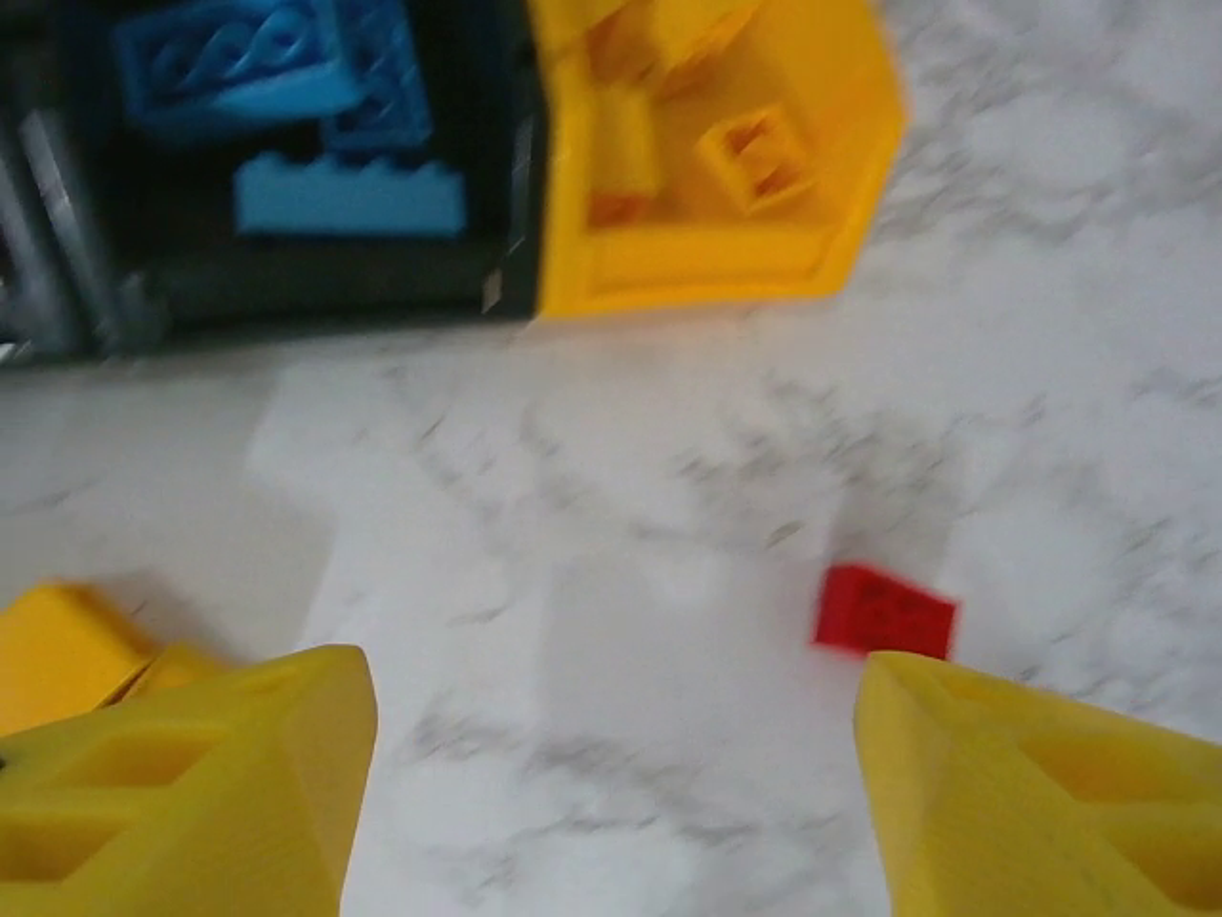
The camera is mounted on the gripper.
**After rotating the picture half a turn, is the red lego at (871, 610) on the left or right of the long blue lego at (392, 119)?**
Left

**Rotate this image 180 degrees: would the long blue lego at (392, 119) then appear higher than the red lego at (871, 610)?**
No

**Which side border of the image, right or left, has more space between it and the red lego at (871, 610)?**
Left

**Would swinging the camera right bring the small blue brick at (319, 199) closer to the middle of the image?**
No

